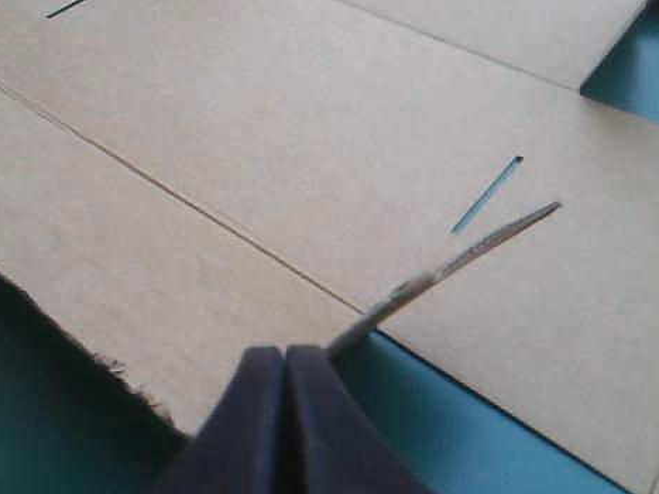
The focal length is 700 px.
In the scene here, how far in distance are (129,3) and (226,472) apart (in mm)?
400

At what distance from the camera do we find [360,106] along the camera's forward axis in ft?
1.223

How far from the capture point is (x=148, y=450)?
0.260 m

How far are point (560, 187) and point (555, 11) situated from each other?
0.152 m

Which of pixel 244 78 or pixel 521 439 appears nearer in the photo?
pixel 521 439

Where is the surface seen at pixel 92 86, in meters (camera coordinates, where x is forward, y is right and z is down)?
(0.368, -0.128, -0.087)

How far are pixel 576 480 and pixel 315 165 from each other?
0.174m

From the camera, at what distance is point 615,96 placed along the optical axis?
0.393 meters

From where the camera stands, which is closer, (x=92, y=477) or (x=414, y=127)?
(x=92, y=477)

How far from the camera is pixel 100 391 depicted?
274 millimetres

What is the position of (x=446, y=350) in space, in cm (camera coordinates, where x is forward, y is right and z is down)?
(28.2, 4.6, 4.1)

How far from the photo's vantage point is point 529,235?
32.2cm

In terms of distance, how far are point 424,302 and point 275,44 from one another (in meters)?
0.194

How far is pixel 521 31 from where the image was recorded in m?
0.422

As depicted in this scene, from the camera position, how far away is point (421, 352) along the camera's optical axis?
0.282 m

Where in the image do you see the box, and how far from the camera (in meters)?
[301,106], 0.370 meters

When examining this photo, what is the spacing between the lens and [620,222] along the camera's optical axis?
330mm
